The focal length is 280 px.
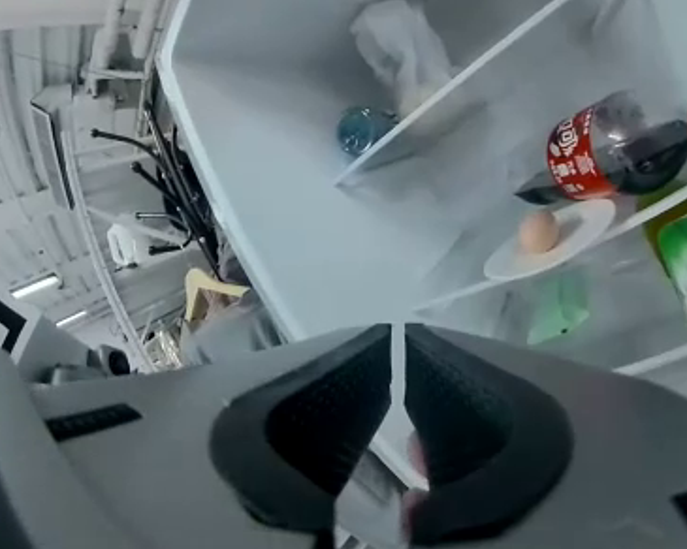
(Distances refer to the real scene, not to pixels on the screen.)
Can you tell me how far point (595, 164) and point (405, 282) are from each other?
276 mm

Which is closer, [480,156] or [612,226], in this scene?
[612,226]

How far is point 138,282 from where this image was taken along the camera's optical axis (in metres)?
1.061

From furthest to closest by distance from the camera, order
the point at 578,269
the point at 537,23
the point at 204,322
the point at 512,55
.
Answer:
the point at 204,322 → the point at 578,269 → the point at 512,55 → the point at 537,23

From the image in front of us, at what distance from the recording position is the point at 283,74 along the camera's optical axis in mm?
359

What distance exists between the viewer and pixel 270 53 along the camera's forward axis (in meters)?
0.316

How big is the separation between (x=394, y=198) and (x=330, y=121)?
16.2 centimetres

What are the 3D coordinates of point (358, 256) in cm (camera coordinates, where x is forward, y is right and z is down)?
(36.0, 1.8, -2.2)

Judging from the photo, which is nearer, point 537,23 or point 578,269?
point 537,23

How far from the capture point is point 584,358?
0.448 metres

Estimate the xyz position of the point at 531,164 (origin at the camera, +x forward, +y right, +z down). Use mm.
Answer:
(408, 335, -183)

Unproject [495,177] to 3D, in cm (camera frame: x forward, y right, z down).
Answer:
(46.5, 28.9, -17.5)

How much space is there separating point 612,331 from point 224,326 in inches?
31.21

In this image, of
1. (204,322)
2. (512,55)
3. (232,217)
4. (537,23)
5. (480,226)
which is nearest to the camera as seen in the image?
(537,23)

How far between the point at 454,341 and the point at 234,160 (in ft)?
0.951

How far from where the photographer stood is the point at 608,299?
392 millimetres

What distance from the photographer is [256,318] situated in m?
0.583

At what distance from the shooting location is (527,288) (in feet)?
1.725

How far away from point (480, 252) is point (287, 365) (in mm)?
530

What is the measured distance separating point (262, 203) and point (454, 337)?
0.843 feet

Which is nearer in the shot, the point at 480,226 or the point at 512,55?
the point at 512,55

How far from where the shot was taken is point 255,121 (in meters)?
0.318

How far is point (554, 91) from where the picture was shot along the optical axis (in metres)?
0.325
